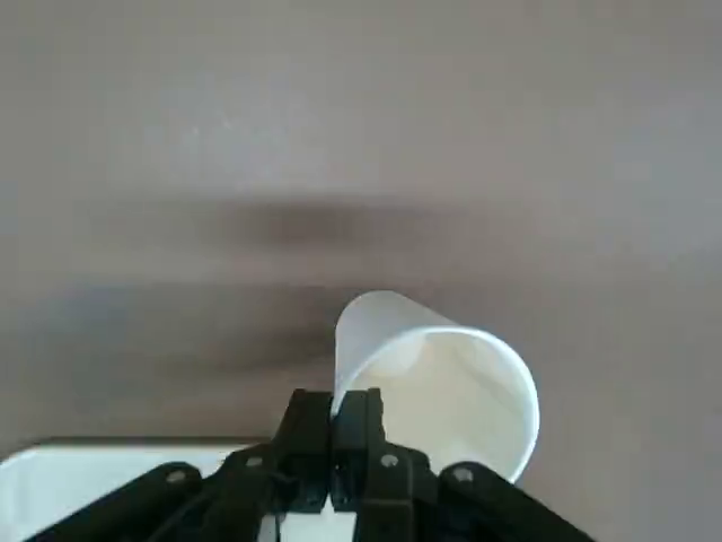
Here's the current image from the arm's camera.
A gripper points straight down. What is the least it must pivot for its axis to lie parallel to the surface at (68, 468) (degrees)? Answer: About 89 degrees
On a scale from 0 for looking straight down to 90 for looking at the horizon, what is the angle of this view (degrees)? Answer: About 14 degrees
